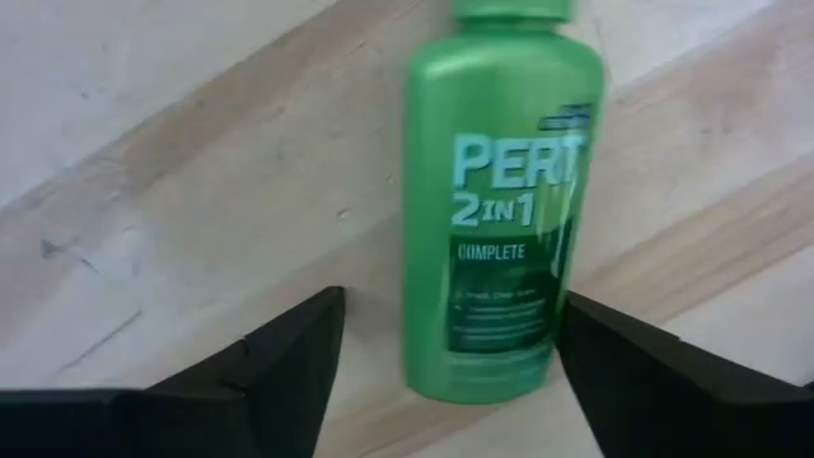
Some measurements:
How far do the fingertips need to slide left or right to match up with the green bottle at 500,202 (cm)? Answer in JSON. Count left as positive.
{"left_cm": -0.7}

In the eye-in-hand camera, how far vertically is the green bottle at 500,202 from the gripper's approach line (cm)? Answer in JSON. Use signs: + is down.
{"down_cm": -3.4}

